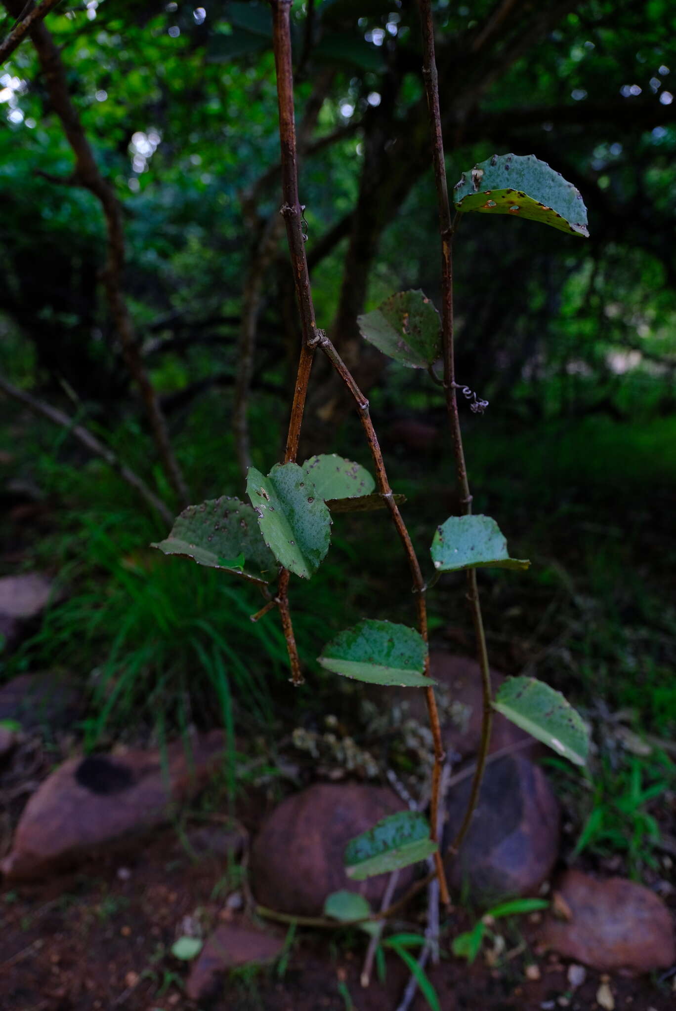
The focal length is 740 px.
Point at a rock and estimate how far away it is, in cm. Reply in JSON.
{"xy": [317, 847], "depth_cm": 73.0}
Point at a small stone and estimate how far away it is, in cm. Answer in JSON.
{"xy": [230, 955], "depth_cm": 68.7}
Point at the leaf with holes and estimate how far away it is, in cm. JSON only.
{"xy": [522, 192], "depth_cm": 29.4}
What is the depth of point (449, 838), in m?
0.731
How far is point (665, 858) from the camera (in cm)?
75.4
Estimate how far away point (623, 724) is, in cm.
90.0
